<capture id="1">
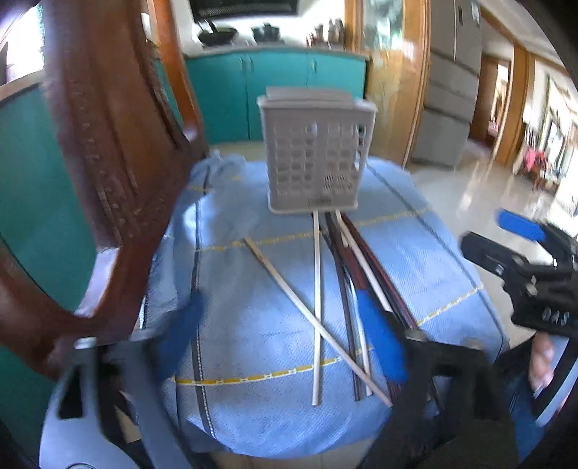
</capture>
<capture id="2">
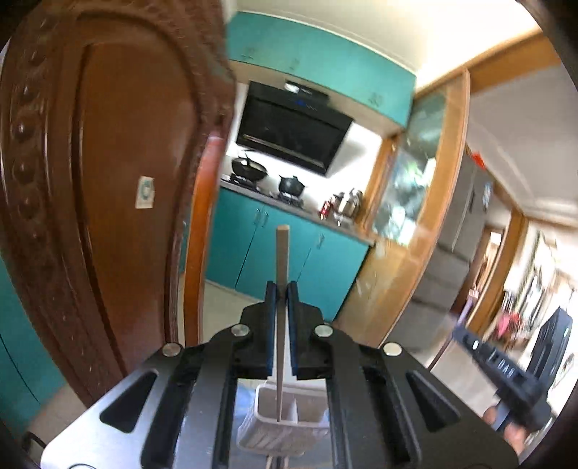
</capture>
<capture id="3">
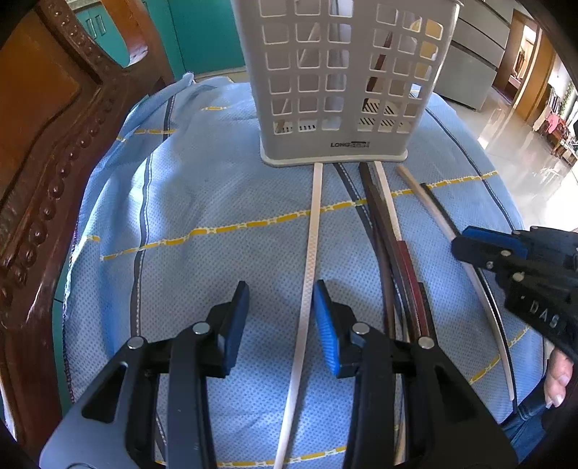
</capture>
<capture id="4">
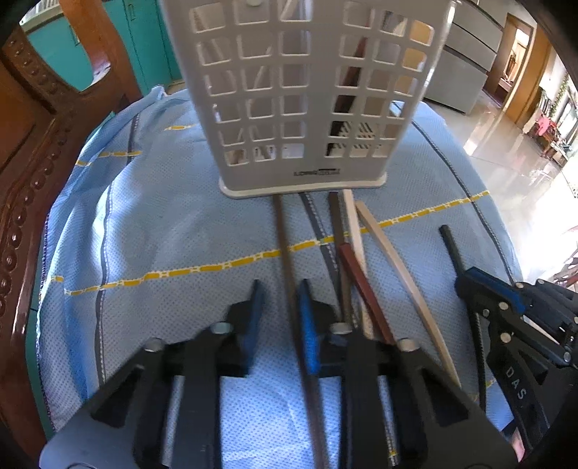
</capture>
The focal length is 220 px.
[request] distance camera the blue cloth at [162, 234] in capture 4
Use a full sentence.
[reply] The blue cloth at [162, 234] in capture 4 sits 14.2 centimetres from the camera.
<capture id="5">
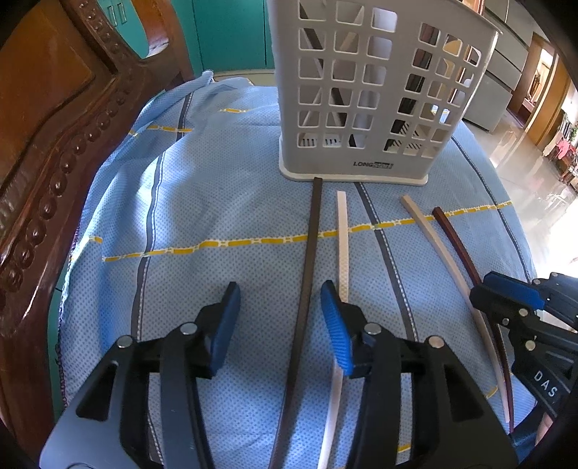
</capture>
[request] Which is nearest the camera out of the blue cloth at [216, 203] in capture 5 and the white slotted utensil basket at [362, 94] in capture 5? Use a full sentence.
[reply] Out of the blue cloth at [216, 203] in capture 5 and the white slotted utensil basket at [362, 94] in capture 5, closest to the camera is the white slotted utensil basket.
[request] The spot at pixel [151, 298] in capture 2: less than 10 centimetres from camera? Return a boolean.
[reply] False
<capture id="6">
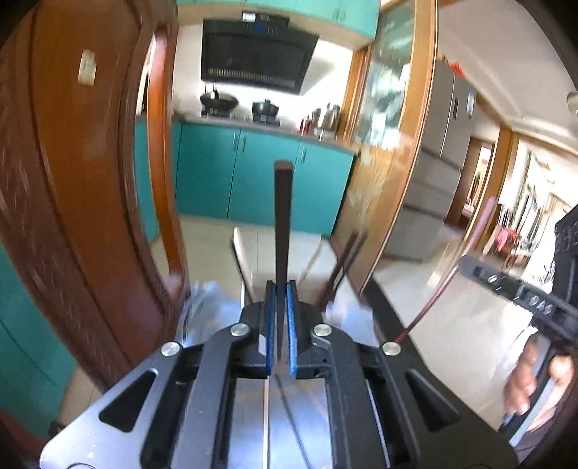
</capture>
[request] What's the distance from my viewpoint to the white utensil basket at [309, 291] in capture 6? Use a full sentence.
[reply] The depth of the white utensil basket at [309, 291] in capture 6 is 34.6 centimetres.
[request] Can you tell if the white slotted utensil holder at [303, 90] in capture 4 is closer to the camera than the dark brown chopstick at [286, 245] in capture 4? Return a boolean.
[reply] True
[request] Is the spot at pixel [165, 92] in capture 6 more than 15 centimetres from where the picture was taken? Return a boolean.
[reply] True
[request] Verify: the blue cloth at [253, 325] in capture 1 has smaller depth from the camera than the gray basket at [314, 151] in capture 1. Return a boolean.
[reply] True
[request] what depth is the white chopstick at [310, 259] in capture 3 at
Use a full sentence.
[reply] From the lens, the white chopstick at [310, 259] in capture 3 is about 13.5 centimetres away.
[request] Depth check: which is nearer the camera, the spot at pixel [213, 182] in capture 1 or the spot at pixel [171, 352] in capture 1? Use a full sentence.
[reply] Out of the spot at pixel [213, 182] in capture 1 and the spot at pixel [171, 352] in capture 1, closest to the camera is the spot at pixel [171, 352] in capture 1.
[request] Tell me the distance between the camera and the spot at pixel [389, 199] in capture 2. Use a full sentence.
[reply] The spot at pixel [389, 199] in capture 2 appears at a camera distance of 160.7 centimetres.
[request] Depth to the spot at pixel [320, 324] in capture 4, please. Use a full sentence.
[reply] Judging by eye, the spot at pixel [320, 324] in capture 4 is 8.5 centimetres from the camera.
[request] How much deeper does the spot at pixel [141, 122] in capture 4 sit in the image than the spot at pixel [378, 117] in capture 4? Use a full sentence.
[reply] The camera's distance to the spot at pixel [141, 122] in capture 4 is greater than its distance to the spot at pixel [378, 117] in capture 4 by 8.3 centimetres.
